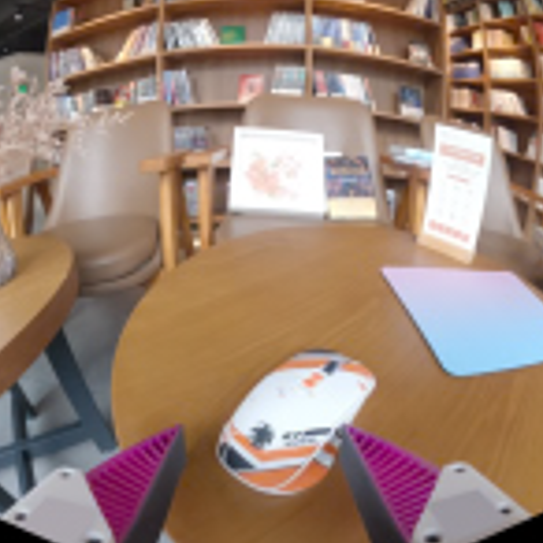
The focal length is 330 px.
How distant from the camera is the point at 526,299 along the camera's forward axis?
0.365 metres

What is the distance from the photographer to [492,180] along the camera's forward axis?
1.043m

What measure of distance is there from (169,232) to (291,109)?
1.954 feet

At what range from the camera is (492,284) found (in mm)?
401

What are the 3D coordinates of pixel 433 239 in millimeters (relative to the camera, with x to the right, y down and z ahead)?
(276, -60, 509)

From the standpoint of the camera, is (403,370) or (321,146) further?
(321,146)

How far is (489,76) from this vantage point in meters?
2.051

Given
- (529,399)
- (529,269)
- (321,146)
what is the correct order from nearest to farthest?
(529,399) → (529,269) → (321,146)

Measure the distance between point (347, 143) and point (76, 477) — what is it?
110.8cm

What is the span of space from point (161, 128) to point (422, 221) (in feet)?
2.832

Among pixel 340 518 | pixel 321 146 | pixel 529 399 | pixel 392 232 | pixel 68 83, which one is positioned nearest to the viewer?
pixel 340 518

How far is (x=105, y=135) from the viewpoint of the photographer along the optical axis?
978 mm

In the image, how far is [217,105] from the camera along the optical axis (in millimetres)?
1729

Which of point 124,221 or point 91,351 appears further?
point 91,351

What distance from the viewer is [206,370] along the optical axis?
0.252 metres

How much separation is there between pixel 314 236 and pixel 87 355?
2.970 feet

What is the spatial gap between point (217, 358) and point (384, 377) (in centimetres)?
14.2

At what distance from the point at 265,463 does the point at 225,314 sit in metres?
0.184

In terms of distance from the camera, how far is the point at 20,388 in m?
0.663

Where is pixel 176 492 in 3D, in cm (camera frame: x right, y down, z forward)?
(-5.6, 13.0, 15.4)

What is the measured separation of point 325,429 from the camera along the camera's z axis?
6.75 inches

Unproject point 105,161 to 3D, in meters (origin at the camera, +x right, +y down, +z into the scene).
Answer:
(-0.568, -0.398, 0.985)

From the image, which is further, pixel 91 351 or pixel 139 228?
pixel 91 351
